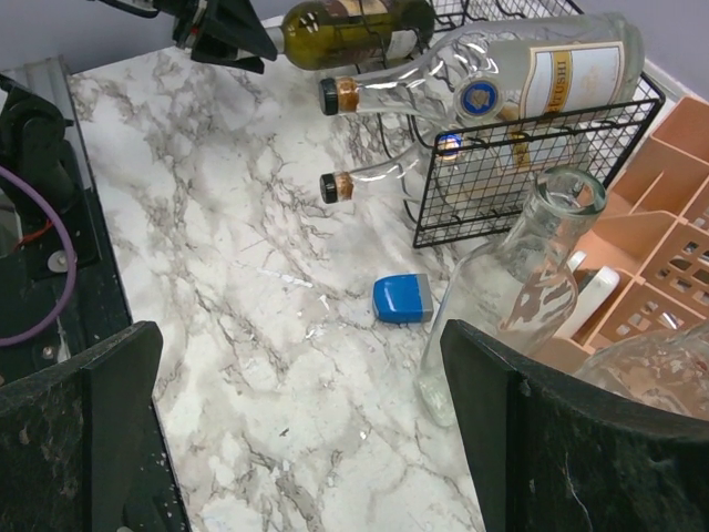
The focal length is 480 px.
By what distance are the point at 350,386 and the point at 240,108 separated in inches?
15.48

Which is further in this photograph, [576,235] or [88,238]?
[88,238]

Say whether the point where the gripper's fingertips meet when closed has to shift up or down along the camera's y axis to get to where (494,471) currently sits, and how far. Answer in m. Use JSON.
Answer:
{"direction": "down", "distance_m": 0.026}

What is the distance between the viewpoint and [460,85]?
373 millimetres

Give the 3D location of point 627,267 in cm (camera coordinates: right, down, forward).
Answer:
(25.2, 0.2, 46.2)

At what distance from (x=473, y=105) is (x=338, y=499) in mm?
321

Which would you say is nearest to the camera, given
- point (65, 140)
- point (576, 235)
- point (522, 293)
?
point (576, 235)

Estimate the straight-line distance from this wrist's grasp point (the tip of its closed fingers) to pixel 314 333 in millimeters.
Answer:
301

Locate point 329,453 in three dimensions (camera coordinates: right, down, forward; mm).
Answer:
(-21, 153, 388)

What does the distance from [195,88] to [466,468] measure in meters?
0.562

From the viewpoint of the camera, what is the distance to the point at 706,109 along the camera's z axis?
500mm

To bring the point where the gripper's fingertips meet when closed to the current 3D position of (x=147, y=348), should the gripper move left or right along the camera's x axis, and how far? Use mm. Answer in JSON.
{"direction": "left", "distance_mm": 43}

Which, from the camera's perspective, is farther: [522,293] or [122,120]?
[122,120]

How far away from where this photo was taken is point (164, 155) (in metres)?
0.565

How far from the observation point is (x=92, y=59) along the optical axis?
0.691m

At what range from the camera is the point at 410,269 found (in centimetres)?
48.7

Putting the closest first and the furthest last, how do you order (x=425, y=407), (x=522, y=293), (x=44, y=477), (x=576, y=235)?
(x=44, y=477) → (x=576, y=235) → (x=522, y=293) → (x=425, y=407)

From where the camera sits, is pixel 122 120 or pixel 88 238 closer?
pixel 88 238

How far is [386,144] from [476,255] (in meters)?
0.346

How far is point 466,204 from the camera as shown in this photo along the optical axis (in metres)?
0.499

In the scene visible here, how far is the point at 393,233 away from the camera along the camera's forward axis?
512mm

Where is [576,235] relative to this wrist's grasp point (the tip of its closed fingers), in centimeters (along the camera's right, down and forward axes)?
(11.2, -3.3, 6.6)

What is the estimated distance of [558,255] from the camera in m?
0.226

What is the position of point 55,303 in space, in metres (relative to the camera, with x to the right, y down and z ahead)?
(-0.293, 0.036, 0.449)

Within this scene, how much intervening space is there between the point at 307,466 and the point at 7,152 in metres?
0.381

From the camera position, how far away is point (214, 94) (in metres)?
0.628

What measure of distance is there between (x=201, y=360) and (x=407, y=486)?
0.206 metres
